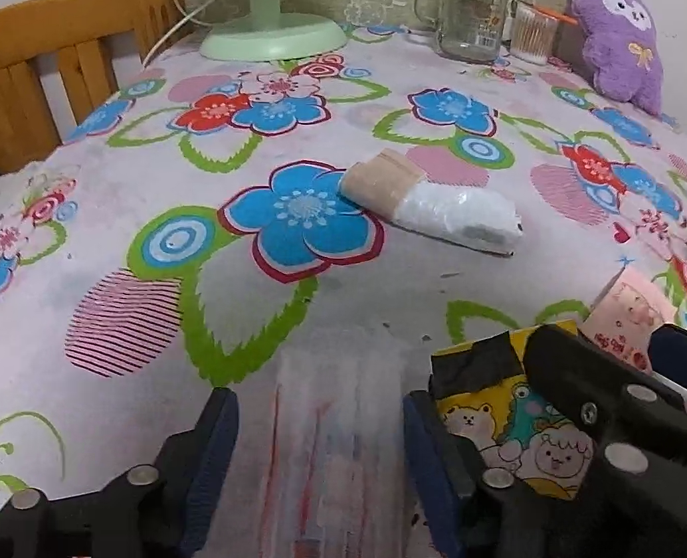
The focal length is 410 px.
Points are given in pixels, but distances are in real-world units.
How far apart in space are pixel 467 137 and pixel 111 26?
1.722 feet

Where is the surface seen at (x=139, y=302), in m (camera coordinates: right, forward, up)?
(-0.088, 0.161, -0.010)

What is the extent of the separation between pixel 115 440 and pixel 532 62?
0.579m

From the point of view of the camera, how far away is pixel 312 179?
0.225m

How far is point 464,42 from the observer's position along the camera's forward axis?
0.386 meters

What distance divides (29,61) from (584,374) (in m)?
0.801

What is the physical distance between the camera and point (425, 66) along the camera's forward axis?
37.6 cm

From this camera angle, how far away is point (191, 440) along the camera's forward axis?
0.280 ft

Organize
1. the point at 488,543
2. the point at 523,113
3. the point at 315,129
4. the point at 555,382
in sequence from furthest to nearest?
the point at 523,113 → the point at 315,129 → the point at 555,382 → the point at 488,543

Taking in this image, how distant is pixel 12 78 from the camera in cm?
47.2

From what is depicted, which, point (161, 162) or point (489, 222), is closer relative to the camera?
point (489, 222)

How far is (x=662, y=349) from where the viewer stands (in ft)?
0.382

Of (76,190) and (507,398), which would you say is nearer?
(507,398)

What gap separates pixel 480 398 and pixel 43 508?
0.127 metres

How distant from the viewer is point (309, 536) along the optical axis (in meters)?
0.106

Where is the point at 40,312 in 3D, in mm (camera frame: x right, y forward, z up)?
(-143, 154, -15)

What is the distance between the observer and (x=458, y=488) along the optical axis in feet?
0.241

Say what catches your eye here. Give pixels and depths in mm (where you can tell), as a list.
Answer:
- beige band (383,182)
- flowered counter (312,294): 169 mm
- yellow cartoon tissue pack (518,420): 122 mm
